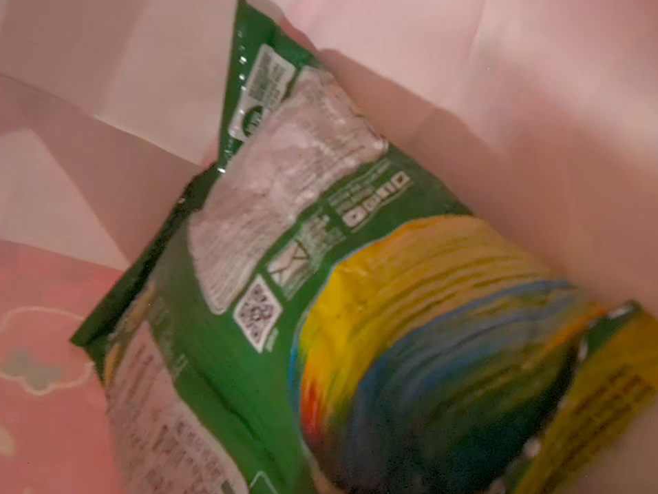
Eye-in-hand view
Seen from the camera, of point column 25, row 83 and the small green pack seen at column 313, row 326 the further one is point column 25, row 83.
The estimated depth of point column 188, row 428 from the camera is 106 millimetres.
Point column 508, row 431 lies at roughly 69 millimetres from the camera.
Between point column 508, row 431 and the small green pack seen at column 313, row 326, the distance is 39 millimetres.
